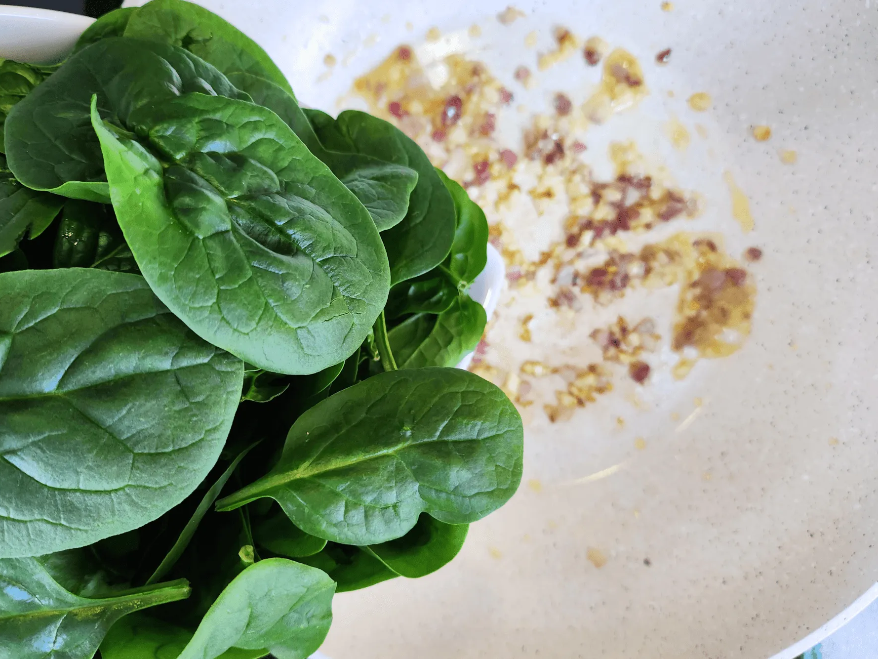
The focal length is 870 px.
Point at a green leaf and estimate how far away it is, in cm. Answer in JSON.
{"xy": [394, 457], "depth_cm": 20.1}
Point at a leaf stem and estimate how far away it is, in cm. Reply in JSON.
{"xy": [195, 519], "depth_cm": 19.7}
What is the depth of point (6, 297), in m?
0.17
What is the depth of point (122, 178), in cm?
16.2
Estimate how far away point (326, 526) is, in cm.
19.7
